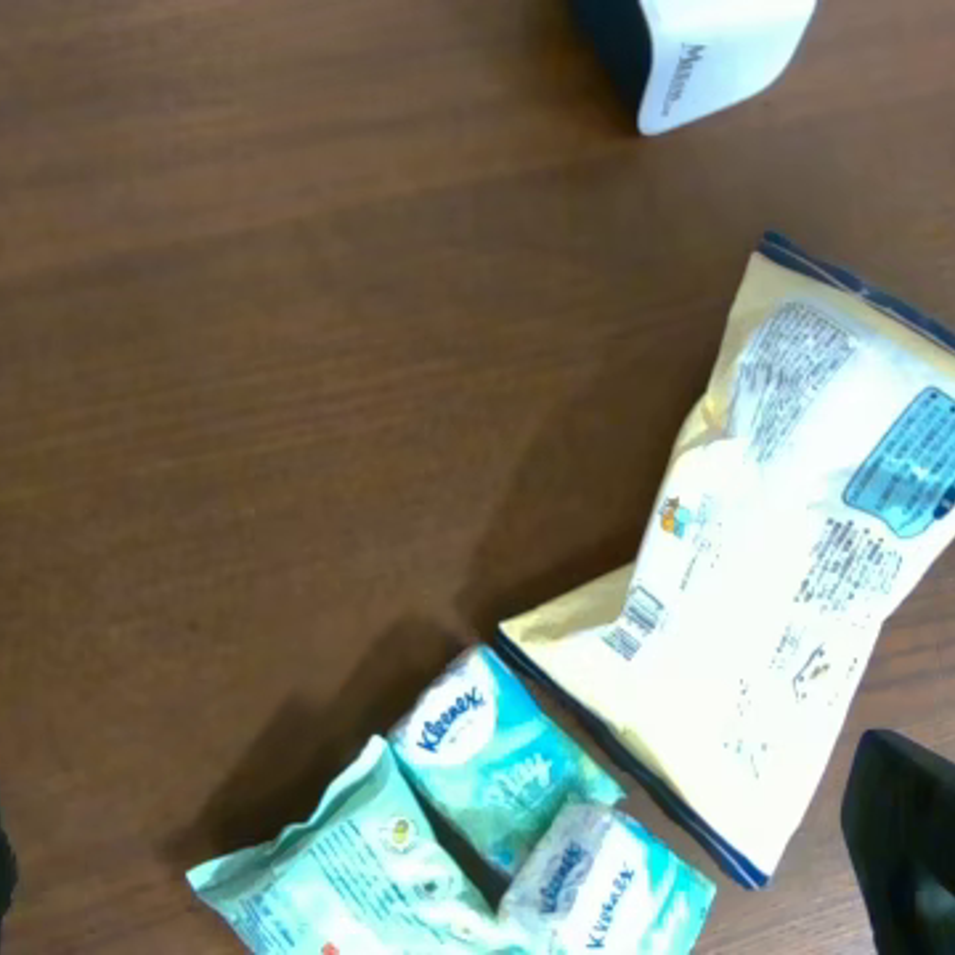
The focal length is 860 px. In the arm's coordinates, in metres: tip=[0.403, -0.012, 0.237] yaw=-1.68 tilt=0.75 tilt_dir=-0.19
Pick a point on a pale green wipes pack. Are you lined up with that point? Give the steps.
Pale green wipes pack: at (351, 887)
Going straight down, the gripper lands at: (376, 754)
Error right in the picture ≈ -0.007 m
Error up in the picture ≈ -0.043 m
Picture right, in the arm's axes = (cos(yaw), sin(yaw)) = (cos(-1.68), sin(-1.68)) = (-0.109, -0.994)
Picture up, in the arm's axes = (-sin(yaw), cos(yaw)) = (0.994, -0.109)
Move = error right × picture right + error up × picture up = -0.007 × (-0.109, -0.994) + (-0.043) × (0.994, -0.109) = (-0.042, 0.012) m
Target = tip + move = (0.403, -0.012) + (-0.042, 0.012) = (0.361, 0.000) m
Distance to move = √((-0.042)² + 0.012²) = 0.044 m
Lined up (within 0.02 m)? 0.044 ≥ 0.02, so no
